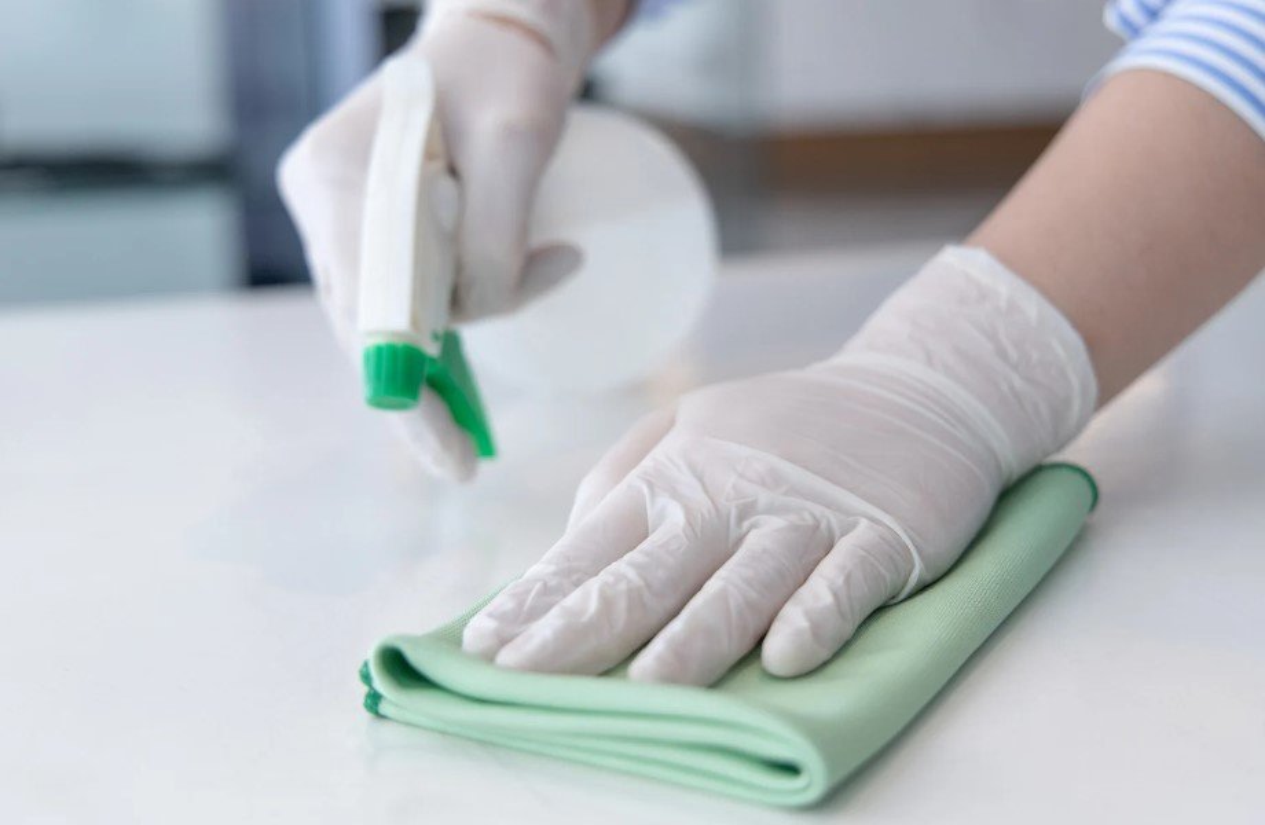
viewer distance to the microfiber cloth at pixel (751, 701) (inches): 20.0
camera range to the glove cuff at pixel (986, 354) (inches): 26.7
